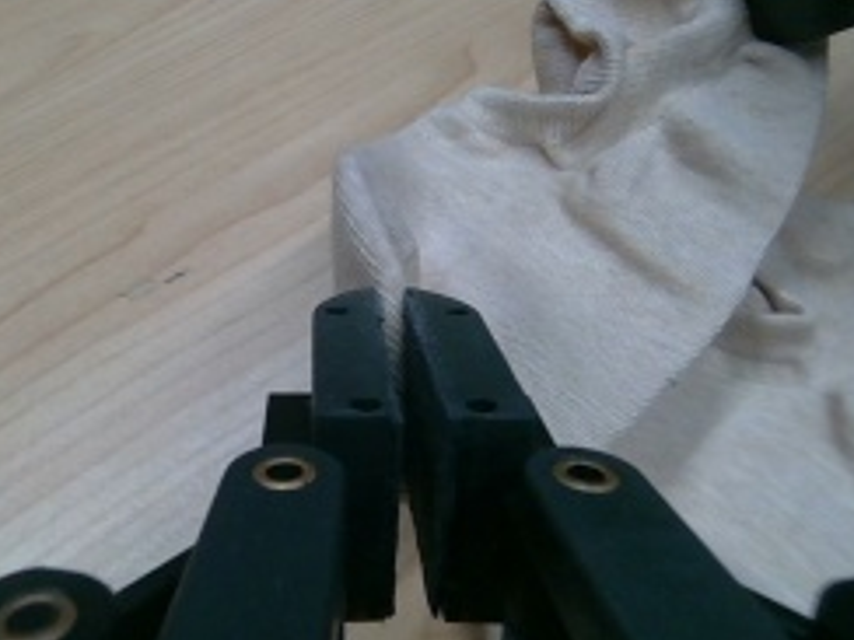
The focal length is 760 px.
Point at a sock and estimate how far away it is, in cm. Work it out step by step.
Location: (579, 201)
Opposite edges: (492, 91), (729, 309)
Size in pixels = √((729 - 492)² + (309 - 91)²) = 322 px
Actual size ≈ 7.1 cm
Depth = focal length × actual size / size in pixels = 760 × 7.1 / 322 = 16.8 cm
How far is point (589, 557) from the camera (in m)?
0.060
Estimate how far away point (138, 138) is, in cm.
23.7
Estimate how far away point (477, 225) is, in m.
0.166
